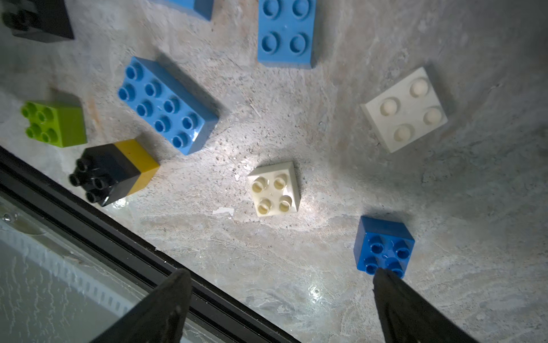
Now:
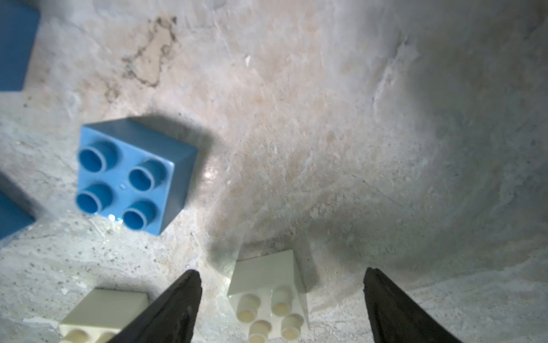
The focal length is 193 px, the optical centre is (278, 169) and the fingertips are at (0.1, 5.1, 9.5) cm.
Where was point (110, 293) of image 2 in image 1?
[268, 166]
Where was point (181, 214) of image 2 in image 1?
[311, 73]
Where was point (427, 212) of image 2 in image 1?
out of view
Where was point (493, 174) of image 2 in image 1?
out of view
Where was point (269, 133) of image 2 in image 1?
out of view
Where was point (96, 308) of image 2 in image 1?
[265, 169]
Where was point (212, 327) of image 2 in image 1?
[348, 184]
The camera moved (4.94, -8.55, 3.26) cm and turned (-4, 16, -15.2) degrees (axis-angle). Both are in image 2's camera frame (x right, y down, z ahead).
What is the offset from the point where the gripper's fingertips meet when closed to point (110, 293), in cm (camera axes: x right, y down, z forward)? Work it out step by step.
Match in image 1: (268, 166)
Lens distortion: small
With the camera's turn undone = (268, 166) rotated by (4, -16, 15.2) degrees = (215, 142)
Disparity in y = 142 - 293 = -151 px
Pixels from centre = 142 - 169 = -27 px
Depth = (focal length · move down - pixels from centre · move ahead) / disparity = (193 · (-8.55) - (-27) · 3.26) / (-151) = (-1650.15 - (-88.02)) / (-151) = -1562.13 / (-151) = 10.3 cm
Right of the camera ≈ -9.0 cm
Down from the camera ≈ 6.2 cm
From the fingertips = (right, down, depth) - fingertips = (-9.0, 6.2, 10.3) - (0.1, 5.1, 9.5) = (-9.1, 1.1, 0.8) cm
Would closing now pinch that exact spot? no
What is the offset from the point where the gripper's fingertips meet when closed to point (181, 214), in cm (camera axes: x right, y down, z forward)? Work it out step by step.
Match in image 1: (311, 73)
Lens distortion: small, but non-square pixels can throw off triangulation
Estimated depth ≈ 9.4 cm
Right of the camera ≈ -4.7 cm
Down from the camera ≈ 2.0 cm
From the fingertips = (right, down, depth) - fingertips = (-4.7, 2.0, 9.4) - (0.1, 5.1, 9.5) = (-4.8, -3.1, -0.1) cm
Would closing now pinch that exact spot? no
